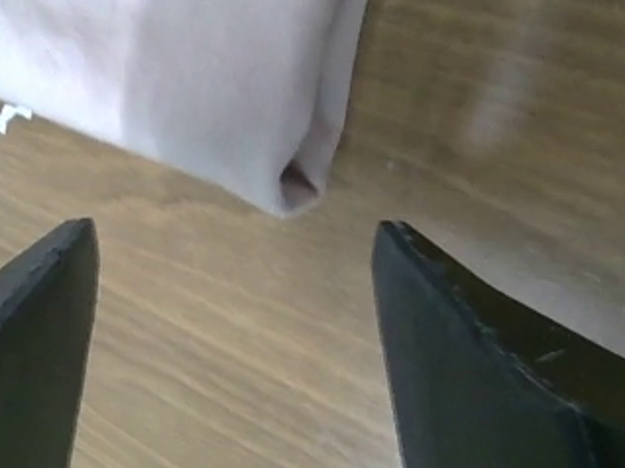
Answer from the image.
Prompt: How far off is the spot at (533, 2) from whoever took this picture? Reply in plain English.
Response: The camera is separated from the spot at (533, 2) by 0.142 m.

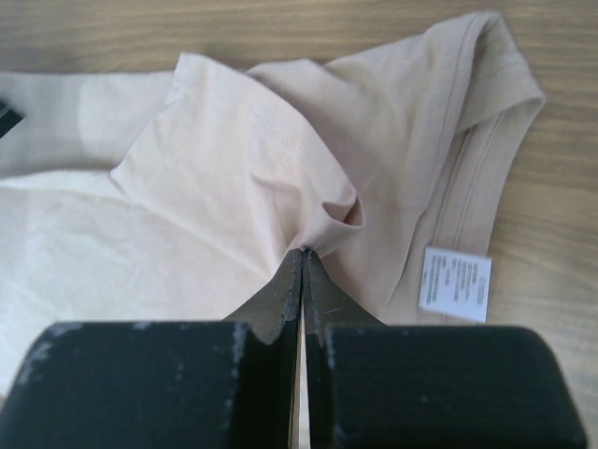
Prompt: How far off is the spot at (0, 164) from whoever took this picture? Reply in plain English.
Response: The camera is separated from the spot at (0, 164) by 0.360 m.

